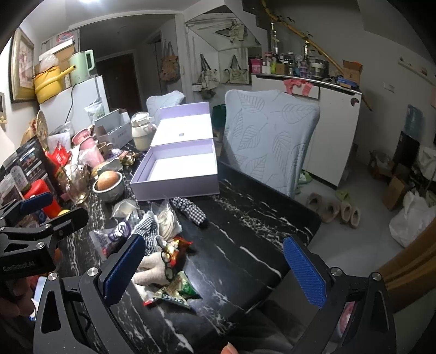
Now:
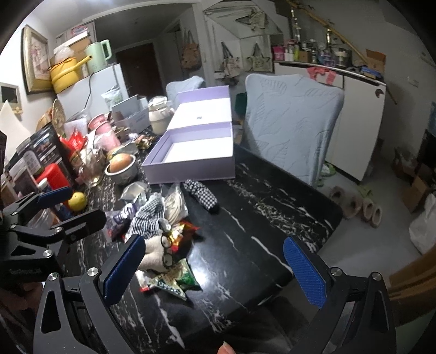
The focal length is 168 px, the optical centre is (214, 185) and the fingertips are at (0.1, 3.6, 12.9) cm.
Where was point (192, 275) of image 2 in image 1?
[191, 285]
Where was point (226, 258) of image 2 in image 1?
[220, 268]
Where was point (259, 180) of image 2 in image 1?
[242, 195]
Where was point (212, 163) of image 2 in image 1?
[198, 181]
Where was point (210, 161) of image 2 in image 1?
[197, 179]
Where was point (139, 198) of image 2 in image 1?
[132, 216]
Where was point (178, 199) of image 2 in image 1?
[170, 216]
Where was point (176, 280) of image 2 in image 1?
[178, 291]
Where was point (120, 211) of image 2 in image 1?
[114, 229]
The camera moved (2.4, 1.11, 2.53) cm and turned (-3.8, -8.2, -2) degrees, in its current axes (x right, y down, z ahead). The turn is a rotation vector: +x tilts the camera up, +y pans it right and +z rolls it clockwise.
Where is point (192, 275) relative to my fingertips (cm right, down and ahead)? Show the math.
Same point in image 1: (191, 285)
Lens distortion: noticeable, but triangulation still works here
With the camera's turn undone = (191, 285) rotated by (3.8, 8.2, 2) degrees = (212, 269)
Shift in x = 212 - 192 = 20 px
Pixels from centre = 212 - 214 = -2 px
Depth = (focal length * move right - pixels from centre * move ahead) / shift = (168 * 2.4 - (-2) * 2.53) / 20 = (403.2 - (-5.06)) / 20 = 408.26 / 20 = 20.4 cm
Right of the camera ~ -3.0 cm
Down from the camera ~ 12.1 cm
From the fingertips = (right, down, depth) - fingertips = (-3.0, 12.1, 20.4) - (0.1, 3.6, 12.9) = (-3.1, 8.5, 7.5) cm
Between the fingers? no
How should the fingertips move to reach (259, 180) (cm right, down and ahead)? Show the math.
Same point in image 1: (242, 195)
Lens distortion: small
With the camera's turn undone = (242, 195) rotated by (3.8, 8.2, 2) degrees = (267, 185)
Shift in x = 267 - 259 = 8 px, too small to triangulate
Depth by eye ~ 36.5 cm
Right of the camera = (x - centre x) * depth / focal length = (259 - 214) * 36.5 / 168 = 9.8 cm
Down from the camera = (y - centre y) * depth / focal length = (180 - 185) * 36.5 / 168 = -1.1 cm
From the fingertips = (right, down, depth) - fingertips = (9.8, -1.1, 36.5) - (0.1, 3.6, 12.9) = (9.7, -4.7, 23.6) cm
Between the fingers? no
